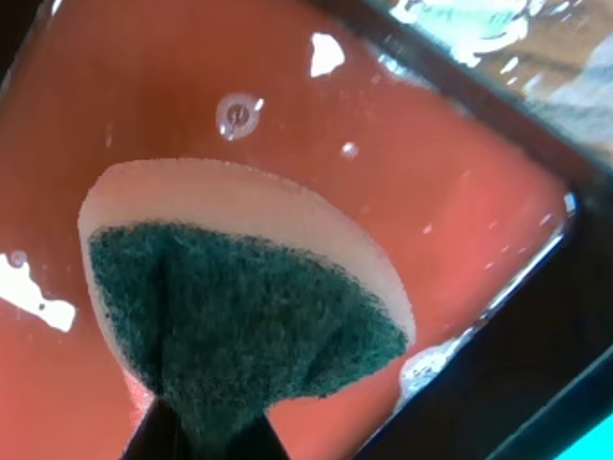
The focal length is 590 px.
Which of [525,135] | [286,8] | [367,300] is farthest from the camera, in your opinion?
[525,135]

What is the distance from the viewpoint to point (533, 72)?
0.186 m

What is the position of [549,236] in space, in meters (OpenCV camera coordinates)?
(0.077, 0.002, 0.205)

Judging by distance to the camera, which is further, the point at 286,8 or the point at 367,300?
the point at 286,8

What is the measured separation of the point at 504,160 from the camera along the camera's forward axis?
192 mm

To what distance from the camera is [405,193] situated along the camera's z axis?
7.58 inches

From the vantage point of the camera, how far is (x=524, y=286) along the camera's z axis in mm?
209

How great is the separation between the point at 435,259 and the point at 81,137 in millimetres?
122

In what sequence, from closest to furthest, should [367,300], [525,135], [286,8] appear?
[367,300]
[286,8]
[525,135]

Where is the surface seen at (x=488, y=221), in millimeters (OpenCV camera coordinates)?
(57, -3, 200)

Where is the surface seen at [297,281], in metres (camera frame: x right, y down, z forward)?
(-0.002, 0.007, 0.085)

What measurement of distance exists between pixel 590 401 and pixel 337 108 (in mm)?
141

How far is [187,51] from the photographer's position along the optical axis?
166 millimetres

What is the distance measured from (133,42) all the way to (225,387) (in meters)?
0.118

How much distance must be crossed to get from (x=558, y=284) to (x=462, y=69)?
0.074 meters

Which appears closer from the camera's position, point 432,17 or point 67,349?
point 432,17

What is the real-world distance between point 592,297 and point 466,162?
0.052 m

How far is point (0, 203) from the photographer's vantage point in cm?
17.8

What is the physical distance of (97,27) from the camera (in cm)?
16.0

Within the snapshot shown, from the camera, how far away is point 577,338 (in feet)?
0.601

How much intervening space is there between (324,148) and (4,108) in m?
0.100

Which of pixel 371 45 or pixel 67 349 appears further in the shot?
pixel 67 349

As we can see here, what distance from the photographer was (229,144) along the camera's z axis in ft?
0.588
